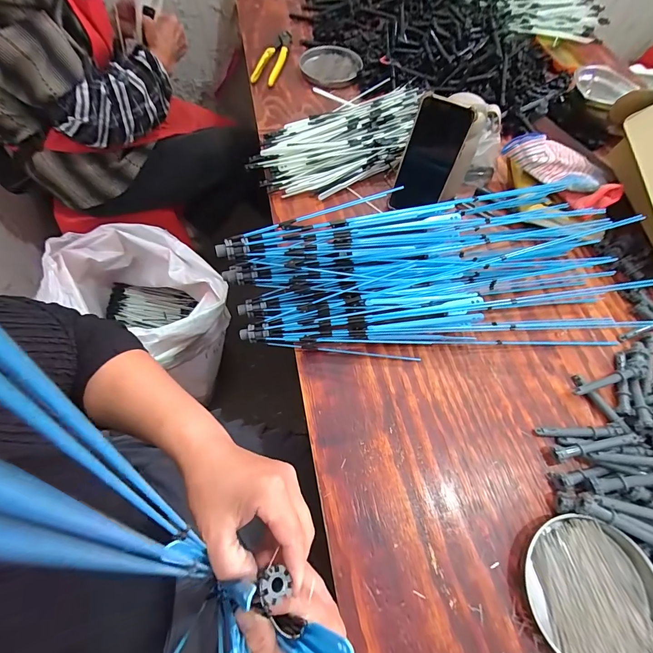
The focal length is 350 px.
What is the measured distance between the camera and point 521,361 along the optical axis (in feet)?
1.532

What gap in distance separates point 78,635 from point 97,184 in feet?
2.637

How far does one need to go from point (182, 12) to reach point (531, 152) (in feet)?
3.604

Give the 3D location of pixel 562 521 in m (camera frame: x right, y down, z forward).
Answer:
(0.250, 0.207, 0.368)

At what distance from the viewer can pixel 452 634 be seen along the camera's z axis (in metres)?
0.333

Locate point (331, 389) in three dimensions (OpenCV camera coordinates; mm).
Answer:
(7, 79, 435)

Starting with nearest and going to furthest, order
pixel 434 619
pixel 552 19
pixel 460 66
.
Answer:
pixel 434 619, pixel 460 66, pixel 552 19

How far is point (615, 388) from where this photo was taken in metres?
0.450

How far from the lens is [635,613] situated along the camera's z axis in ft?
1.107

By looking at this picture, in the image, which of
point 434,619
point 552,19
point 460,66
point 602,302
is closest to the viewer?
point 434,619

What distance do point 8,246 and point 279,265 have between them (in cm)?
100.6

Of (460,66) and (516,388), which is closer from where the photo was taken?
(516,388)

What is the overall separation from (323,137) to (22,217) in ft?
2.914

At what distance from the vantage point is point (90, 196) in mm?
768

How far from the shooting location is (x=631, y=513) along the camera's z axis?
1.187 feet

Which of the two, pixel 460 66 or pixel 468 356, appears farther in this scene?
pixel 460 66

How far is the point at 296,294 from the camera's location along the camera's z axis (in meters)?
0.446

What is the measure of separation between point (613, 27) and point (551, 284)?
177.9cm

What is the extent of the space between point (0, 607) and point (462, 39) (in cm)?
99.7

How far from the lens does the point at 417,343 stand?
458mm

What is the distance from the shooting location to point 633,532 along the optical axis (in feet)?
1.151

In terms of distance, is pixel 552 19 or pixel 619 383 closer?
pixel 619 383

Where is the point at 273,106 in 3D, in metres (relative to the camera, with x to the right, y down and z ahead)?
(-0.105, -0.432, 0.685)
